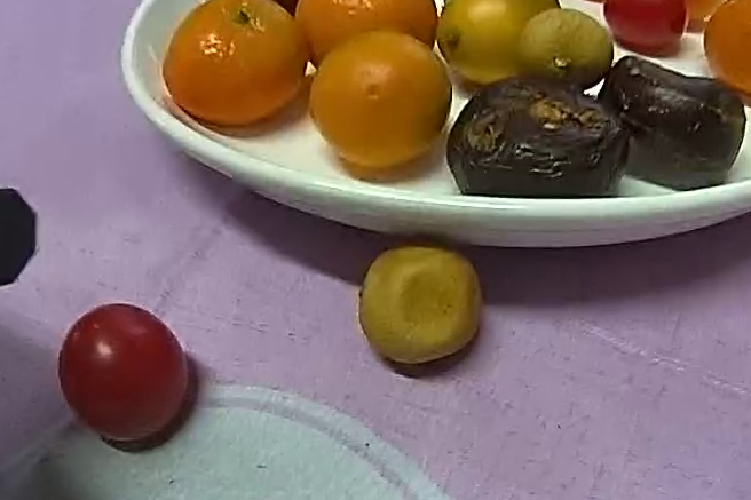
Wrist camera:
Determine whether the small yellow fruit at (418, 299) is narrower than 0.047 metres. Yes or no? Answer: Yes
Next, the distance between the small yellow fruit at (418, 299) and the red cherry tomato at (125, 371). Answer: About 0.064 metres
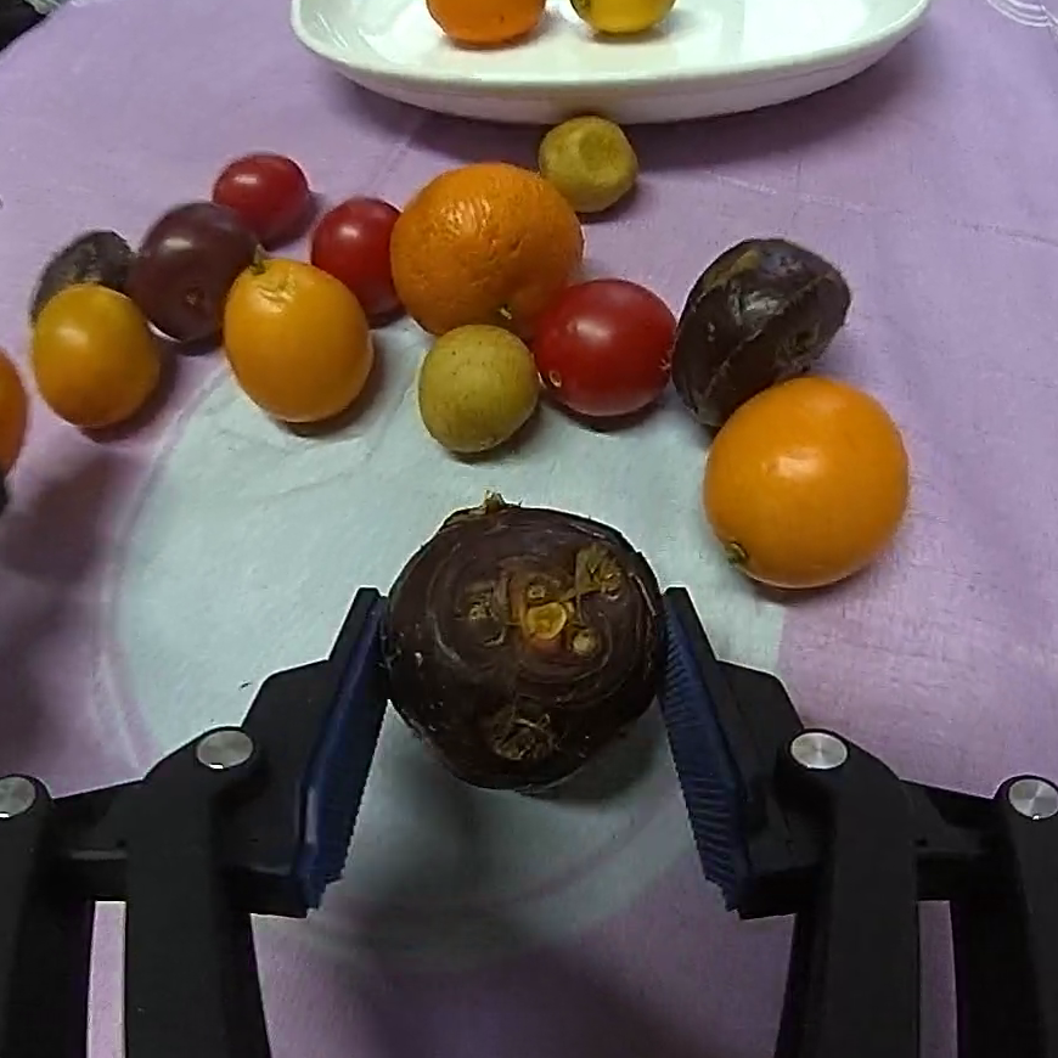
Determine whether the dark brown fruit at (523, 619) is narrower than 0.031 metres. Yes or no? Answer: No
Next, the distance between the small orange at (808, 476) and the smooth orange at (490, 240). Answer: About 0.081 metres
